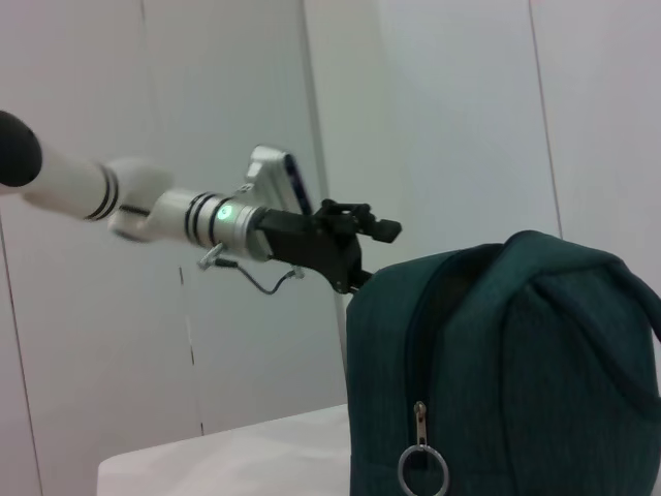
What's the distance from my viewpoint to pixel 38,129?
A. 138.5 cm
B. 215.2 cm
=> A.
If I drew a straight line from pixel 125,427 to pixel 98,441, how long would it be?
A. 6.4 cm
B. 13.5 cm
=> A.
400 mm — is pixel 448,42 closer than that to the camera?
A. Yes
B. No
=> B.
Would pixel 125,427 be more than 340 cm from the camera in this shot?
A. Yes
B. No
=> B.
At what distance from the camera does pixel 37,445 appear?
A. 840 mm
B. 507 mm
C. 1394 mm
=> C.
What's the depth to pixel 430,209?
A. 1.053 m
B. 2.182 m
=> A.
